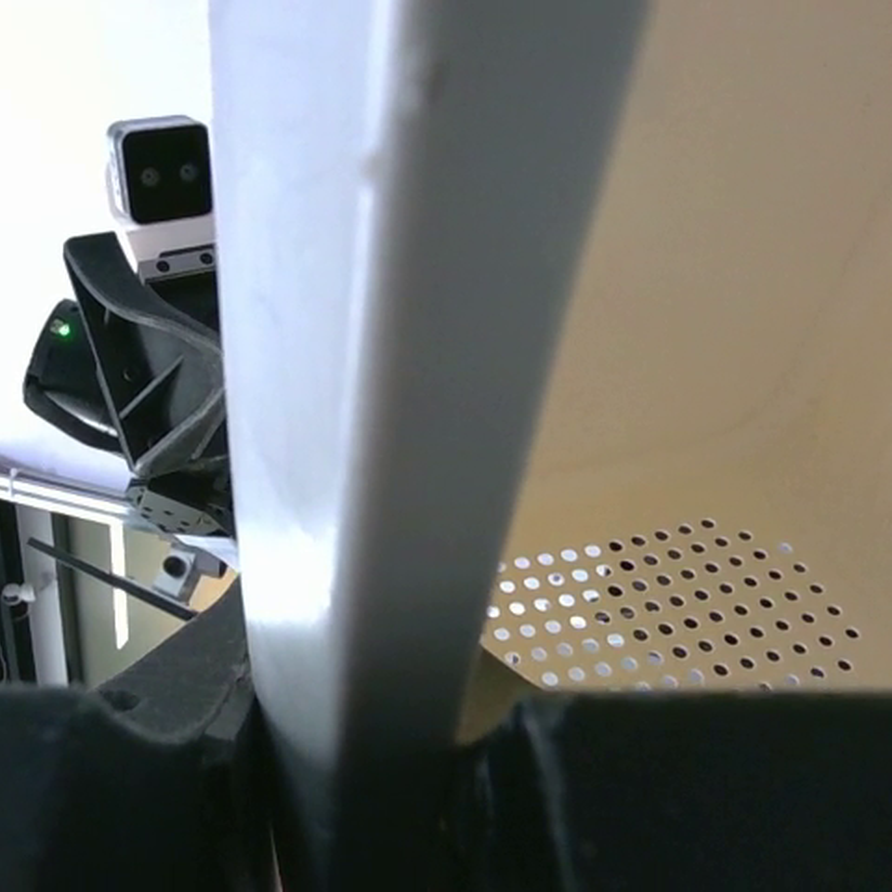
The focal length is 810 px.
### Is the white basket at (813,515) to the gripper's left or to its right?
right

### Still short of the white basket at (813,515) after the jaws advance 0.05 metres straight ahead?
yep

